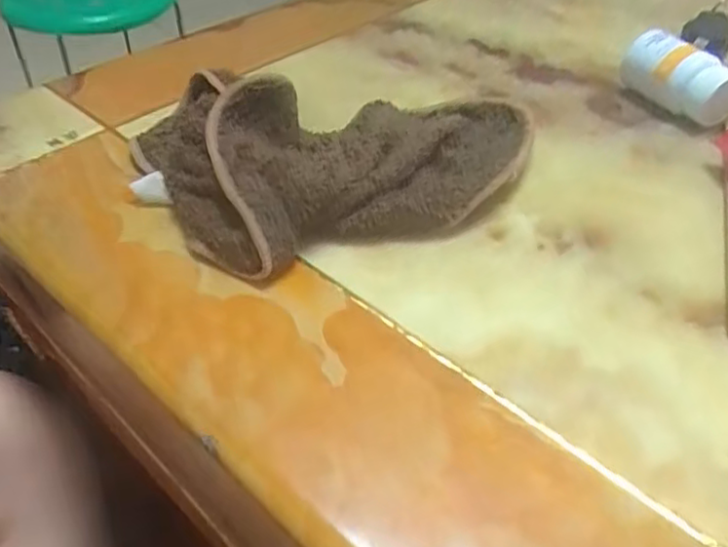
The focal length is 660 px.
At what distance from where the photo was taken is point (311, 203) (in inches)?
12.87

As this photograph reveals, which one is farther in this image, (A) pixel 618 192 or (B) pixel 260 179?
(A) pixel 618 192

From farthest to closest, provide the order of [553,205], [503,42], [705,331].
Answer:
[503,42] > [553,205] > [705,331]

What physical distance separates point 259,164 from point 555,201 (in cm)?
17.0

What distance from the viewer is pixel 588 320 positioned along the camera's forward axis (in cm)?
31.1

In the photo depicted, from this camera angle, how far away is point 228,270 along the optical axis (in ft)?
1.046

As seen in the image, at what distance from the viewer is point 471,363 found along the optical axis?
0.291 m

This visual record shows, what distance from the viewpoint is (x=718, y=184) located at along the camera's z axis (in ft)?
1.297

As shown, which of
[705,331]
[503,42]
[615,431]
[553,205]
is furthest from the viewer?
[503,42]

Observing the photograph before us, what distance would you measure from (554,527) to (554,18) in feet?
1.544

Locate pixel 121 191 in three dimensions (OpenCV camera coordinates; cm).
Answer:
(-13.7, -4.6, 36.3)

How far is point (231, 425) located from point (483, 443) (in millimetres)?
99

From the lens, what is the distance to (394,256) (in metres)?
0.338

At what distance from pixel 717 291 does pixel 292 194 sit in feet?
0.695

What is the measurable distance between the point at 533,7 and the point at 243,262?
41.7cm

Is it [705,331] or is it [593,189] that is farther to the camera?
[593,189]

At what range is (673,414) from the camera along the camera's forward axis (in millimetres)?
273

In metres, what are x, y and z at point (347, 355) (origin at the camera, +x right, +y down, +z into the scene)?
(-0.008, 0.036, 0.290)

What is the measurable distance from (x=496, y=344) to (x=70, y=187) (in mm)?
253

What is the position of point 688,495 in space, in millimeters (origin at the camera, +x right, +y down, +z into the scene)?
(118, 81, 248)

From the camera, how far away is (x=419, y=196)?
0.342 metres

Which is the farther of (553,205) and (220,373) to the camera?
(553,205)

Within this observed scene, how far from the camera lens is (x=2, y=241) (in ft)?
1.149
